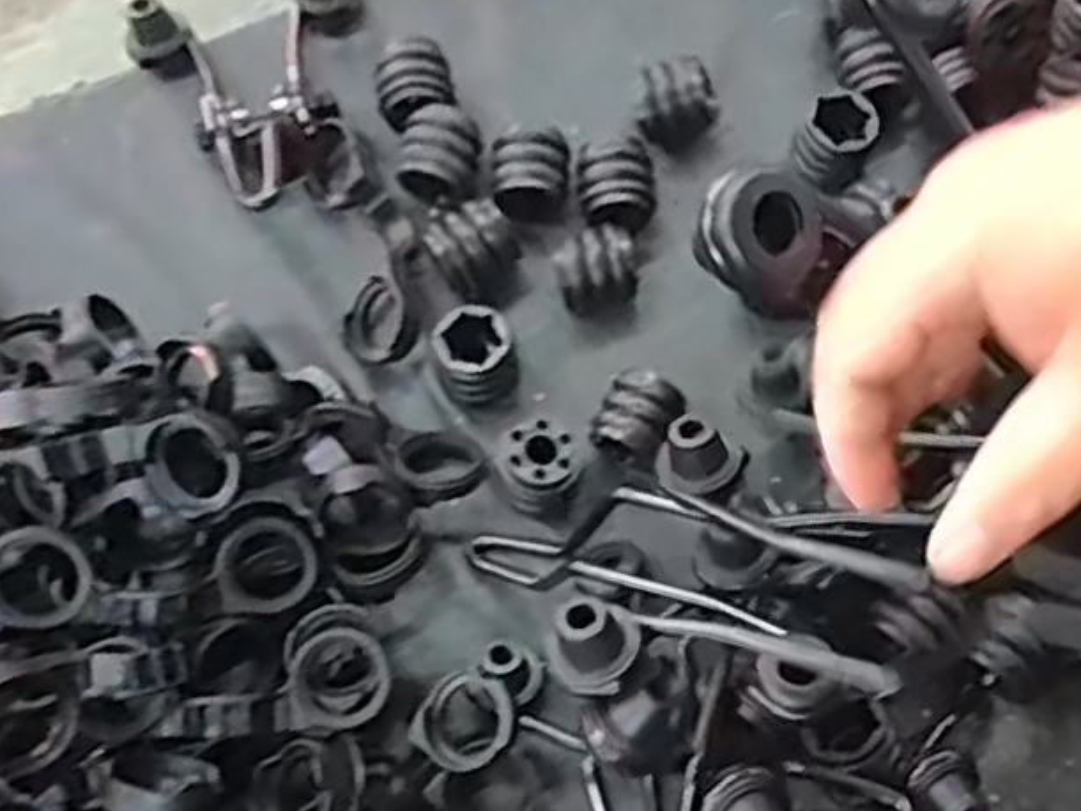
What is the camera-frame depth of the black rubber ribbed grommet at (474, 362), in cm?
52.3
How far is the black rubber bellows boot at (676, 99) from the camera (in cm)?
55.5
